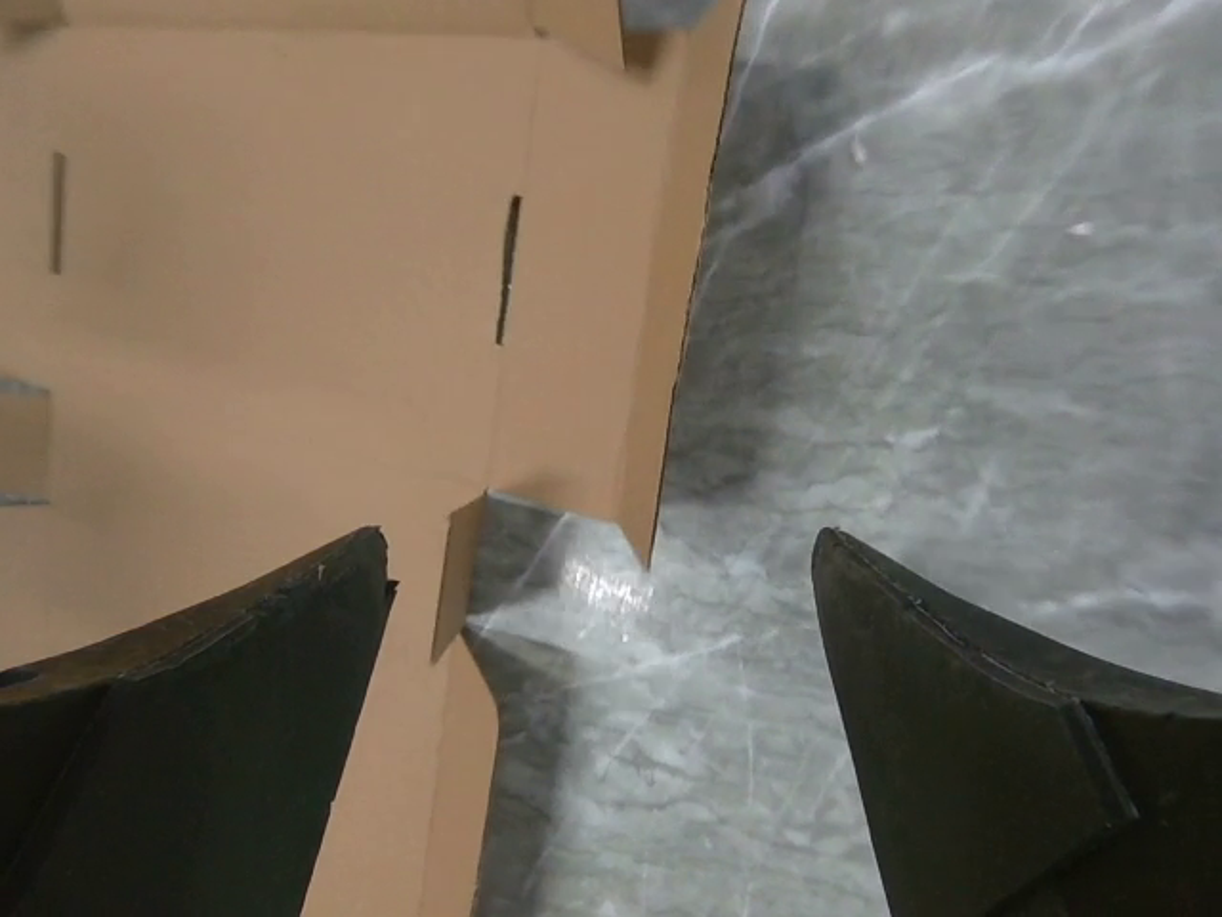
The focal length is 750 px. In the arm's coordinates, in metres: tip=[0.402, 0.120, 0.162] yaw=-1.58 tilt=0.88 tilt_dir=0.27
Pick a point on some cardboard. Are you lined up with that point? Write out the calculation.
Cardboard: at (350, 262)
Spot straight below the gripper: (736, 487)
Gap right in the picture ≈ -0.171 m
Gap up in the picture ≈ 0.095 m
Picture right, in the arm's axes = (cos(yaw), sin(yaw)) = (cos(-1.58), sin(-1.58)) = (-0.009, -1.000)
Picture up, in the arm's axes = (-sin(yaw), cos(yaw)) = (1.000, -0.009)
Move = gap right × picture right + gap up × picture up = -0.171 × (-0.009, -1.000) + 0.095 × (1.000, -0.009) = (0.097, 0.170) m
Goal = tip + move = (0.402, 0.120) + (0.097, 0.170) = (0.499, 0.290) m
Distance to move = √(0.097² + 0.170²) = 0.196 m
Lined up (within 0.02 m)? 0.196 ≥ 0.02, so no
